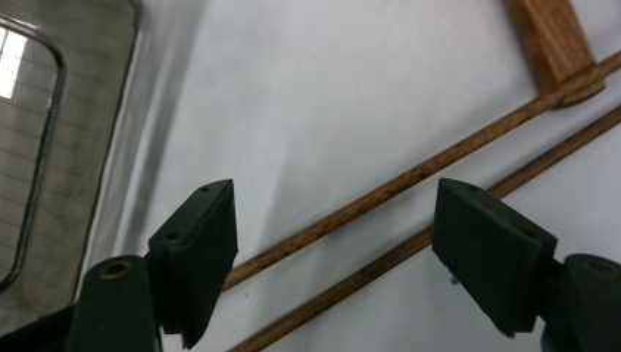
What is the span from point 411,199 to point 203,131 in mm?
88

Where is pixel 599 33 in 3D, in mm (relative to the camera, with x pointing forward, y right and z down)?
(113, 103, -51)

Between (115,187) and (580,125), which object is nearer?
(580,125)

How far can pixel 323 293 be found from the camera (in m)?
0.129

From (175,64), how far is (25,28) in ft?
0.162

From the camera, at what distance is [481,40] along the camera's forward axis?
118mm

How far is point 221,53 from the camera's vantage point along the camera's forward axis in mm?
130

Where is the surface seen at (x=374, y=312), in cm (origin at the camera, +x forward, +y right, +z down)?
(12.7, 2.6, 5.5)

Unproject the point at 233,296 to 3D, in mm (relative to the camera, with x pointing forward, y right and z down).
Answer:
(134, -32, 51)

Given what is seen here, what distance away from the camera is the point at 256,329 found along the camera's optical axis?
0.437 feet

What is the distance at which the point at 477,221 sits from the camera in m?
0.077

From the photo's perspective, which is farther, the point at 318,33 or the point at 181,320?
the point at 318,33

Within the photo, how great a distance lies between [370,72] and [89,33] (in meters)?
0.101

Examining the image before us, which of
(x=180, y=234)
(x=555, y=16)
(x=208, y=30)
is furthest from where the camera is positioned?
(x=208, y=30)

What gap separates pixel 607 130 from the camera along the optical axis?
114mm

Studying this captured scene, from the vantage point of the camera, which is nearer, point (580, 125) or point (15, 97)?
point (580, 125)

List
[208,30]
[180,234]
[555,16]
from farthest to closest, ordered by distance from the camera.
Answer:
[208,30]
[555,16]
[180,234]

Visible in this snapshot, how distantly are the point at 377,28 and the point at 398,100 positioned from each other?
0.029 meters

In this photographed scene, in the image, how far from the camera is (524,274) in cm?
6.5

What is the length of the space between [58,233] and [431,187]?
144mm

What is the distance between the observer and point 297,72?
12.7cm

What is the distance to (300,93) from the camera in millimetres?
127

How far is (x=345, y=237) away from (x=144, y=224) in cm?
8.6
